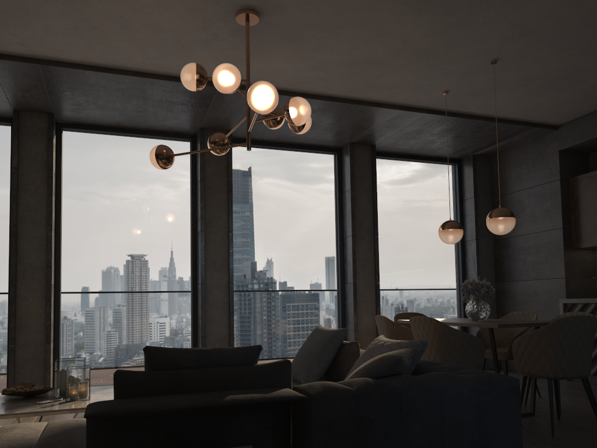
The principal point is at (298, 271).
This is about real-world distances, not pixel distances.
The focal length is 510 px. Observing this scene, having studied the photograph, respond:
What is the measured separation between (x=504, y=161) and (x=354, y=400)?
5.94m

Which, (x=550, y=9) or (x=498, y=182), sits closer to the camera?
(x=550, y=9)

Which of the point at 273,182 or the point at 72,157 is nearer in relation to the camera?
the point at 72,157

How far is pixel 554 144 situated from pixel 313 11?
4.01 m

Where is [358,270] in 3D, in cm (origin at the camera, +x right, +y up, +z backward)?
(77, 0, -656)

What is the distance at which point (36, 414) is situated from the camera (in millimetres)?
3180

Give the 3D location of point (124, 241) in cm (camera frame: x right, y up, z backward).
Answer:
(-199, 34, -588)

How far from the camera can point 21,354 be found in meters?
5.21

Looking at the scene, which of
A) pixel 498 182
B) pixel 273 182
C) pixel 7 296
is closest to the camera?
pixel 7 296

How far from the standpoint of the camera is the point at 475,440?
2.38 meters

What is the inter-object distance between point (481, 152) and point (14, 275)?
6.01 metres

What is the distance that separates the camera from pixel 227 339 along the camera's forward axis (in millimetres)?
5931

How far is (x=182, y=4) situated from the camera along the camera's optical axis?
11.8 feet

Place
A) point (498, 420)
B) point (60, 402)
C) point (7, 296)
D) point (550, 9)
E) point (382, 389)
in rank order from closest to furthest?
point (382, 389)
point (498, 420)
point (60, 402)
point (550, 9)
point (7, 296)

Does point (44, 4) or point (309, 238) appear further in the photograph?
point (309, 238)

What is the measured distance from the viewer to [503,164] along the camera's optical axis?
714 centimetres

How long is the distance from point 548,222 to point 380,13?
387 cm

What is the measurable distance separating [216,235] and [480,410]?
412cm

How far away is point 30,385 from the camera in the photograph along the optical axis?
3.86 m

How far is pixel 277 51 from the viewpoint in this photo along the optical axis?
14.1ft

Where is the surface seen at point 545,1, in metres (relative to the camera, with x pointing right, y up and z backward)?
(1.75, 1.91, -3.65)

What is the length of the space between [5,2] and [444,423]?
388 cm

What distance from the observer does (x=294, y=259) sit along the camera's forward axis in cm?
656
